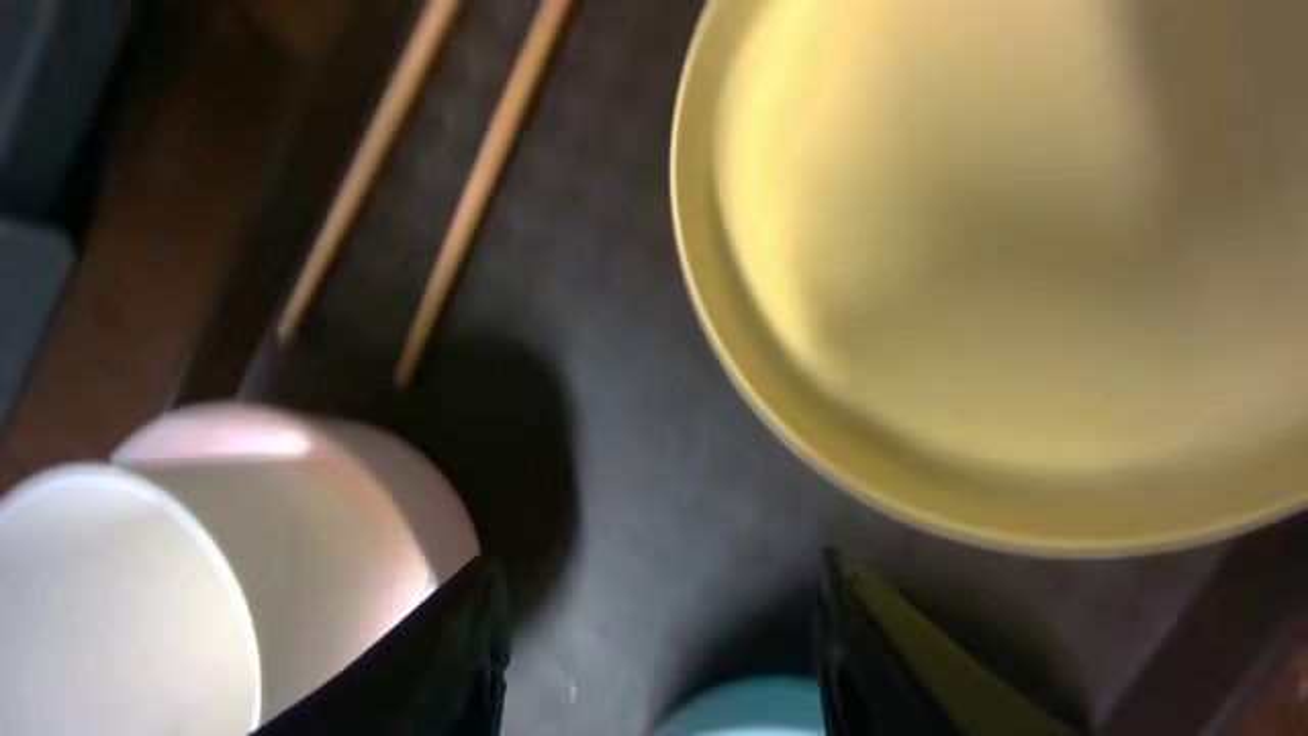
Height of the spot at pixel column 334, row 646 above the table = 7.5 centimetres
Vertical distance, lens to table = 18.8 centimetres
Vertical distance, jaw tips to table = 9.8 centimetres
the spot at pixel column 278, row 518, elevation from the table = 7.4 centimetres
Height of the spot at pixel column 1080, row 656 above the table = 0.0 centimetres
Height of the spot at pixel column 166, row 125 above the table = 0.0 centimetres
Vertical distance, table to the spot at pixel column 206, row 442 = 5.6 centimetres
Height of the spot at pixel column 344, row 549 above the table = 6.6 centimetres
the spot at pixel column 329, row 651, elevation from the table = 7.6 centimetres
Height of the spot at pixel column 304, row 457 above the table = 5.5 centimetres
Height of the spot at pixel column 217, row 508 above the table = 8.2 centimetres
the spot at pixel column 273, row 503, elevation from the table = 7.2 centimetres
